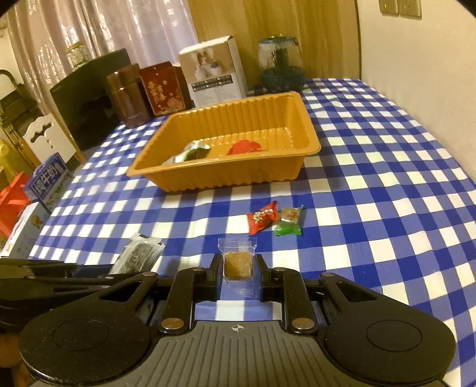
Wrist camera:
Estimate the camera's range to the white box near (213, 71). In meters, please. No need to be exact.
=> I'd estimate 0.48 m.
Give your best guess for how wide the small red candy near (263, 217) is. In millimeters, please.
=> Around 23 mm across.
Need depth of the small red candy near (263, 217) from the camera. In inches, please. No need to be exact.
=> Looks like 10 in.
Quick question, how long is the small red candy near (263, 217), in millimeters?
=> That's around 39 mm.
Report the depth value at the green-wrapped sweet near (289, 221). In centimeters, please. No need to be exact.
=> Estimated at 24 cm.
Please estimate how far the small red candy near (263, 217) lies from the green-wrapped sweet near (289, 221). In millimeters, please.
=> It comes to 30 mm.
